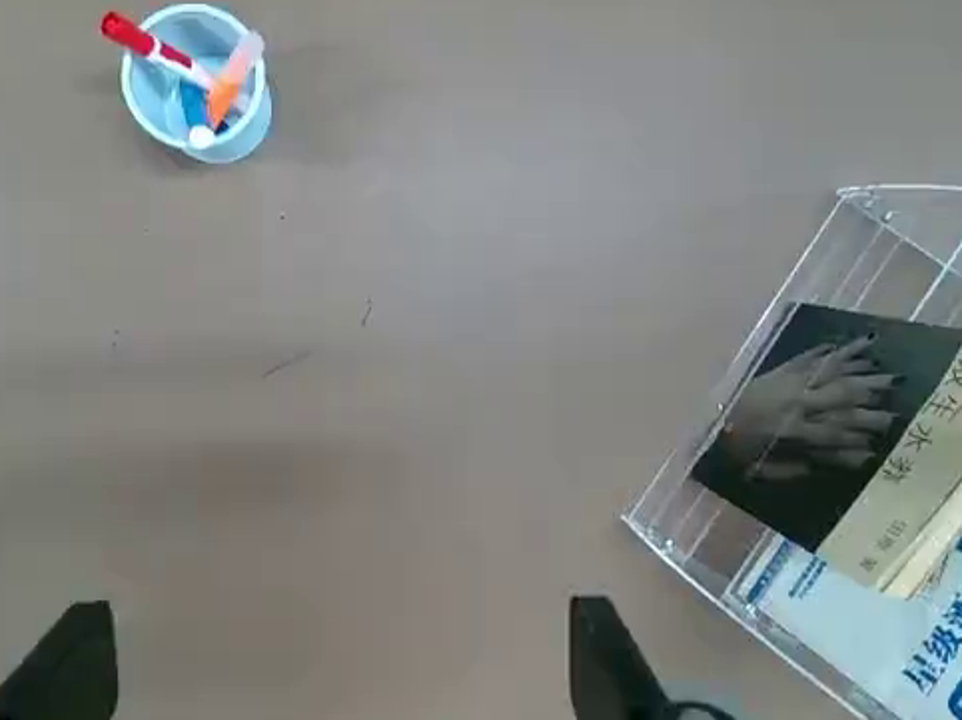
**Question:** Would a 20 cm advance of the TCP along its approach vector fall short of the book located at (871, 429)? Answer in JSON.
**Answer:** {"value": true}

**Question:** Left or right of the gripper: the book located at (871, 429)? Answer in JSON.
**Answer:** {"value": "right"}

